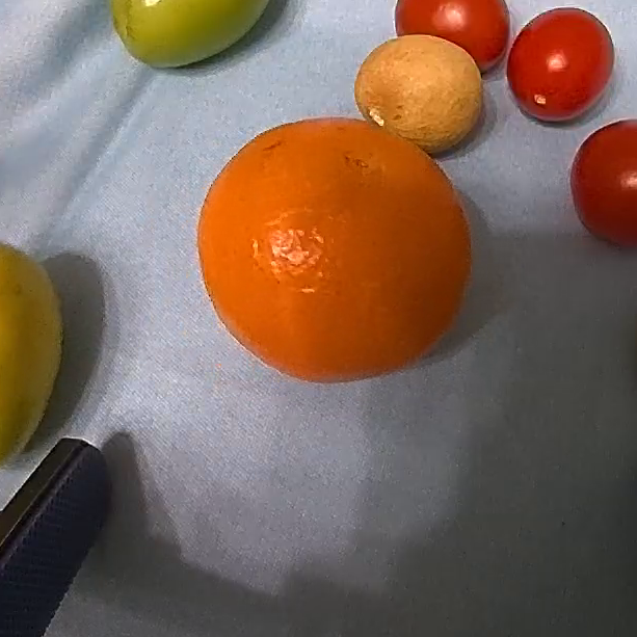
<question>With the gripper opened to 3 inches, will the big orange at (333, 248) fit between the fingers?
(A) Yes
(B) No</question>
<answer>A</answer>
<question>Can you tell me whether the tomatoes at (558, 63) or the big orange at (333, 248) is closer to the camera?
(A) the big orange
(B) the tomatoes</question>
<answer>A</answer>
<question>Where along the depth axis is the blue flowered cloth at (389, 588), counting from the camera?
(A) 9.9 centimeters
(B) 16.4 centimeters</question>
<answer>A</answer>
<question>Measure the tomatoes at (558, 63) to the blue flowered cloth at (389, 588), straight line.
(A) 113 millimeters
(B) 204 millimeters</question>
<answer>A</answer>
